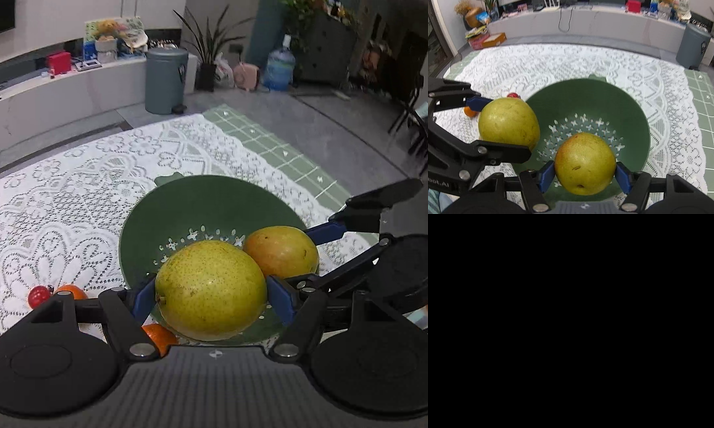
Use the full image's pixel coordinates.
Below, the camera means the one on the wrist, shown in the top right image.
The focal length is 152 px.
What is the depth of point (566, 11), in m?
1.149
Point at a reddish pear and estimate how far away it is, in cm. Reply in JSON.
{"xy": [585, 164], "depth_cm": 11.5}
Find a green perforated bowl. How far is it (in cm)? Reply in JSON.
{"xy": [627, 113], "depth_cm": 22.8}
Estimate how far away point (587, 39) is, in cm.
132.6
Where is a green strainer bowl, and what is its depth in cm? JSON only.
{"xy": [637, 121], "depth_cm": 21.1}
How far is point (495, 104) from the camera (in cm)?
12.4
